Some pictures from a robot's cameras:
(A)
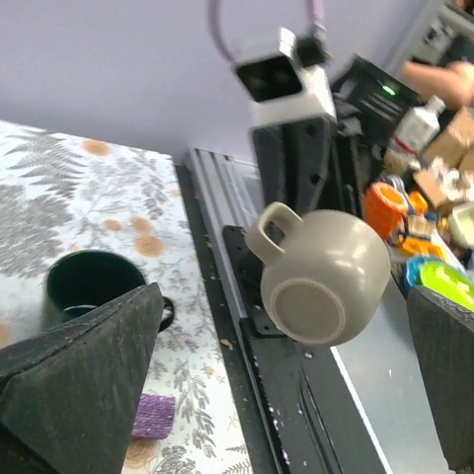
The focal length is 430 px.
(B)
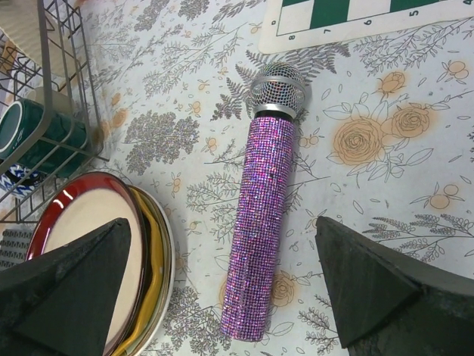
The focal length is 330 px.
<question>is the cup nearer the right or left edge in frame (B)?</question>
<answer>Left</answer>
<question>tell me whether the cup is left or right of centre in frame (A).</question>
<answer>Right</answer>
